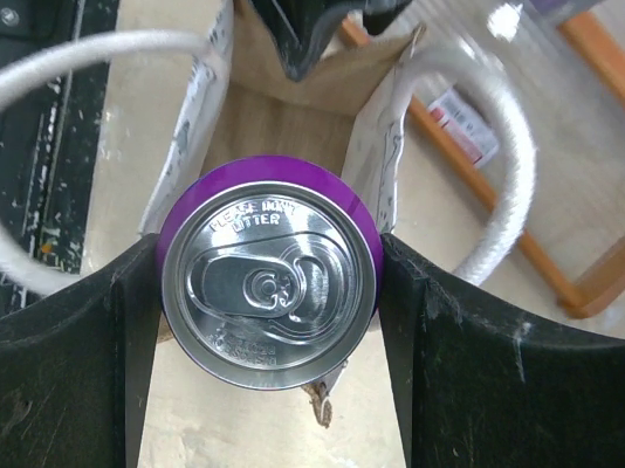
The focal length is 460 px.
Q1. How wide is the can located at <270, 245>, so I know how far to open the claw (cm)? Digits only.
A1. 5.7

